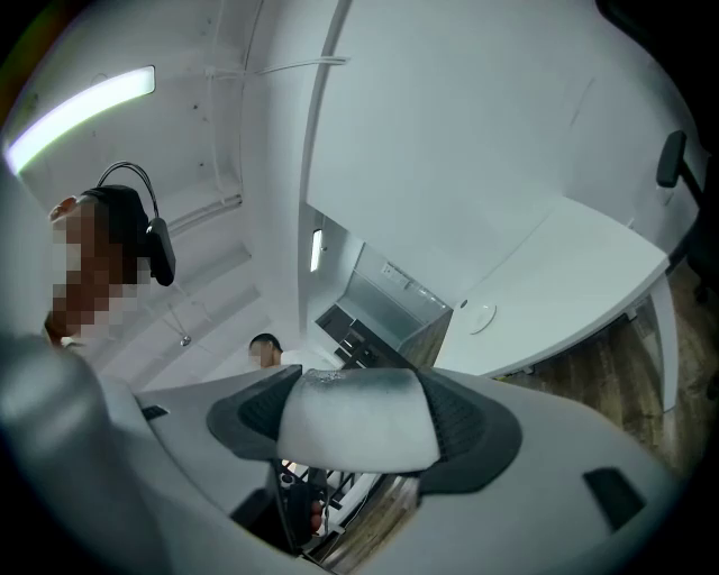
[INFO] pixel (488, 238) z distance from camera (metres): 0.7
[INFO] Euclidean distance pixel (280, 222) to the small white round plate @ (482, 319) (metres): 2.0
[INFO] the small white round plate @ (482, 319) vs pixel (443, 282) closest: small white round plate @ (482, 319)
[INFO] Euclidean distance pixel (357, 243) to pixel (290, 249) (metres): 2.3
[INFO] pixel (207, 255) depth value (metres): 2.3
[INFO] depth of pixel (290, 249) (metres): 1.9
[INFO] true distance pixel (398, 228) to pixel (488, 238) (metres): 0.5
